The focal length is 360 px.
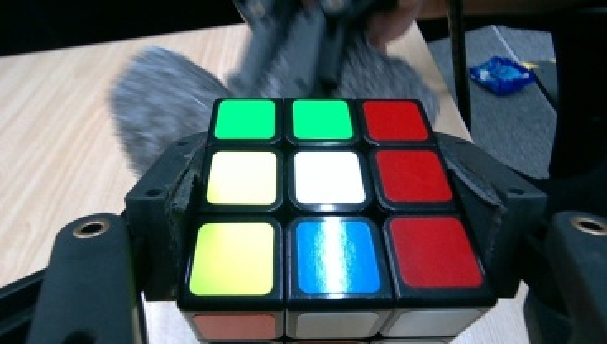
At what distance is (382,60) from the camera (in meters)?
0.160

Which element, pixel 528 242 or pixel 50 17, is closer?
pixel 528 242

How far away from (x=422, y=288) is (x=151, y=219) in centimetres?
5.4

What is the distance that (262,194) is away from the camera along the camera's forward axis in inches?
3.17

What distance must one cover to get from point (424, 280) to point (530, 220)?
2.6 centimetres

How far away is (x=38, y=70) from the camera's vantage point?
446mm

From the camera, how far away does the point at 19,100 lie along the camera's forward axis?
1.331 ft

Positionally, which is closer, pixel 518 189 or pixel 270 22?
pixel 518 189

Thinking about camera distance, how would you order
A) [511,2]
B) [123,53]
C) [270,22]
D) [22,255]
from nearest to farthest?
[270,22] → [22,255] → [511,2] → [123,53]

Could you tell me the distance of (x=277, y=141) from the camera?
9.0 centimetres

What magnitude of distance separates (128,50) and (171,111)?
0.397 m

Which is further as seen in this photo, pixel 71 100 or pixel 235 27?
pixel 235 27

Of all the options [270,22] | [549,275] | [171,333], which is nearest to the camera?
[549,275]

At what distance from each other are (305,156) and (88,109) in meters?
0.371

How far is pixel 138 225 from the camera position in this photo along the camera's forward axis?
7.1 centimetres

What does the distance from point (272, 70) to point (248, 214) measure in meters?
0.062

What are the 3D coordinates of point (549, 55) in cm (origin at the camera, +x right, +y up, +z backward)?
(93.8, 44.4, -137.4)

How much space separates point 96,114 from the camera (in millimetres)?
365

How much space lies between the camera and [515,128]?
1.143 meters

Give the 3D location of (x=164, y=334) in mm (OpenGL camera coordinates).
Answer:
(-82, -96, -209)

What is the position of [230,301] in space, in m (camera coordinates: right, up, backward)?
(-0.013, -0.024, -0.066)

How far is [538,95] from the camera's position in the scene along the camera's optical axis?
1.229 m

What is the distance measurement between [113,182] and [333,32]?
0.820ft
